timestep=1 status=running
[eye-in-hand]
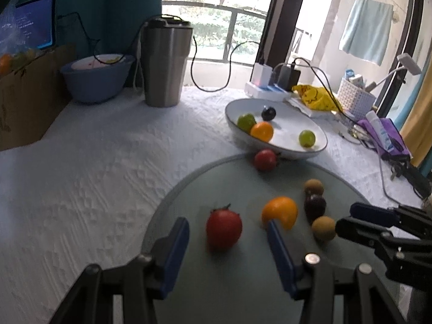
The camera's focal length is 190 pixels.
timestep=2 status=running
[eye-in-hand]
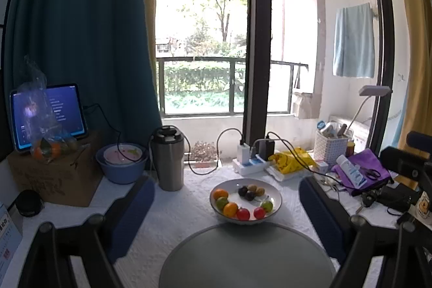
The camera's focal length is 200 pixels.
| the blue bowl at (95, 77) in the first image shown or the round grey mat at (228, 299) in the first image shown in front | round grey mat |
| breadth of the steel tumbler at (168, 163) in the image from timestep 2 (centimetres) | 8 |
